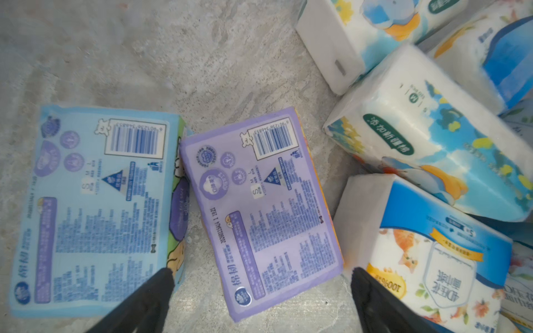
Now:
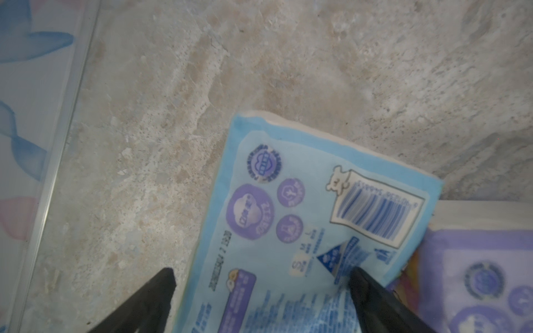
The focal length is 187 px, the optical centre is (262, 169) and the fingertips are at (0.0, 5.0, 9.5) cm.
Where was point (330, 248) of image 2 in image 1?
[113, 172]
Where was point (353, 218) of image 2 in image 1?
[124, 148]
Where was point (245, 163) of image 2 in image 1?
[44, 129]
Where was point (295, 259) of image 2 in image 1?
[83, 182]
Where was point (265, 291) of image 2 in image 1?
[66, 207]
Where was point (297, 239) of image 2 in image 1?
[82, 168]
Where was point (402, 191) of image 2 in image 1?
[150, 123]
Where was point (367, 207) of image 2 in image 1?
[128, 138]
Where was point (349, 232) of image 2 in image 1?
[127, 160]
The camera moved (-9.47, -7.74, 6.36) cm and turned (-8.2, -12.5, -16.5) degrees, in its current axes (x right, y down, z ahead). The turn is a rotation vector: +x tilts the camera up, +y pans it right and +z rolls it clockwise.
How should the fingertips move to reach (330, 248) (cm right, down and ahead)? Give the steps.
In image 1: (113, 172)
Lens distortion: small
Corrected for the turn = (113, 172) rotated by (8.2, 12.5, 16.5) degrees = (176, 114)
Disparity in x = 176 - 330 = -154 px
Pixels from centre = 176 - 262 = -86 px
Depth = (focal length * move right - pixels from centre * move ahead) / disparity = (187 * (-9.47) - (-86) * 6.36) / (-154) = (-1770.89 - (-546.96)) / (-154) = -1223.93 / (-154) = 7.9 cm
Right of the camera ≈ 2.9 cm
Down from the camera ≈ 3.1 cm
From the fingertips = (right, down, depth) - fingertips = (2.9, 3.1, 7.9) - (0.0, 5.0, 9.5) = (2.9, -1.9, -1.6) cm
Between the fingers? no
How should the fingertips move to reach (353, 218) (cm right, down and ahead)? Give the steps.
In image 1: (124, 148)
Lens distortion: small
Corrected for the turn = (124, 148) rotated by (8.2, 12.5, 16.5) degrees = (189, 95)
Disparity in x = 189 - 353 = -164 px
Pixels from centre = 189 - 262 = -73 px
Depth = (focal length * move right - pixels from centre * move ahead) / disparity = (187 * (-9.47) - (-73) * 6.36) / (-164) = (-1770.89 - (-464.28)) / (-164) = -1306.61 / (-164) = 8.0 cm
Right of the camera = (x - centre x) * depth / focal length = (353 - 262) * 8.0 / 187 = 3.9 cm
Down from the camera = (y - centre y) * depth / focal length = (218 - 169) * 8.0 / 187 = 2.1 cm
From the fingertips = (right, down, depth) - fingertips = (3.9, 2.1, 8.0) - (0.0, 5.0, 9.5) = (3.9, -2.9, -1.5) cm
Between the fingers? no
